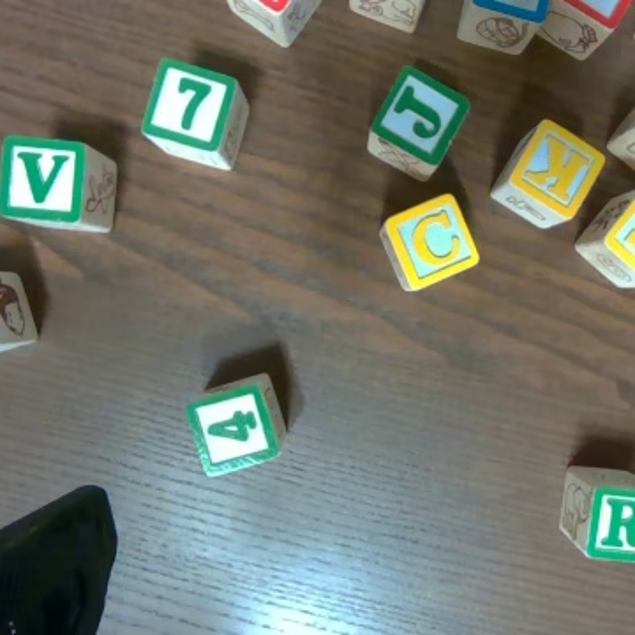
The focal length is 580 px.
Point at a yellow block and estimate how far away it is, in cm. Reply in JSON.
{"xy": [425, 231], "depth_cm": 22.3}
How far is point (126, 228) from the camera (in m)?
0.245
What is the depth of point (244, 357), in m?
0.250
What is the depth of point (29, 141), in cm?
21.1
